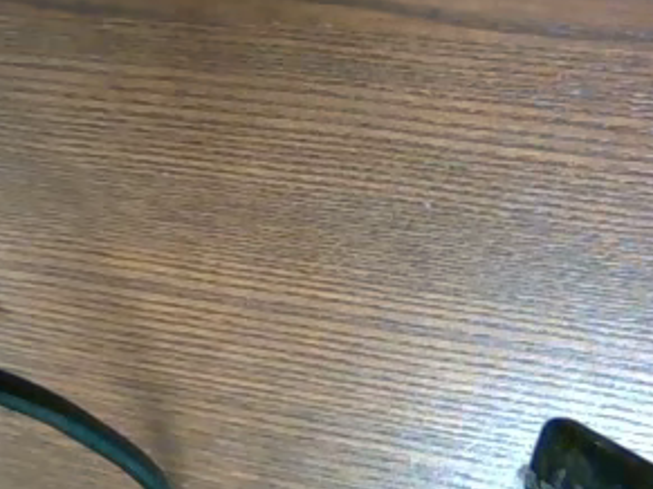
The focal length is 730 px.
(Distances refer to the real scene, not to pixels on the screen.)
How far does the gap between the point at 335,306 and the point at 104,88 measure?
0.079 m

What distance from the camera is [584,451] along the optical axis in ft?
0.304

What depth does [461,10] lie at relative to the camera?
0.172 metres

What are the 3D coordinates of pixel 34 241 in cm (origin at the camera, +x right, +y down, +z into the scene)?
(-7.6, -0.1, 18.1)

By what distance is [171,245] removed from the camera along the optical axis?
0.182m

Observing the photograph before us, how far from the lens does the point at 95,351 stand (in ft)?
0.613

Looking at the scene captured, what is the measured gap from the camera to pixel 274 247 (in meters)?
0.182

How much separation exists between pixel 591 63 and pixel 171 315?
11.4 cm

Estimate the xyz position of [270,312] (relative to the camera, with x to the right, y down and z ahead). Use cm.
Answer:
(-1.5, 1.7, 18.5)

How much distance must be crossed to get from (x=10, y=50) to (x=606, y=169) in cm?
14.5

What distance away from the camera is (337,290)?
184 millimetres

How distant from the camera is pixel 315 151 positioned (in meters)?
0.177

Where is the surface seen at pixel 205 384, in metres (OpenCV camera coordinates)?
(-0.032, 0.036, 0.188)

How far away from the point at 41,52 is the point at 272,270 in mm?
80

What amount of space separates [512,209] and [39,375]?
0.127m

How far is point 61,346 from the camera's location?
187mm

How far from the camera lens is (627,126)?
177mm

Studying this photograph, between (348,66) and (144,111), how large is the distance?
0.166 ft
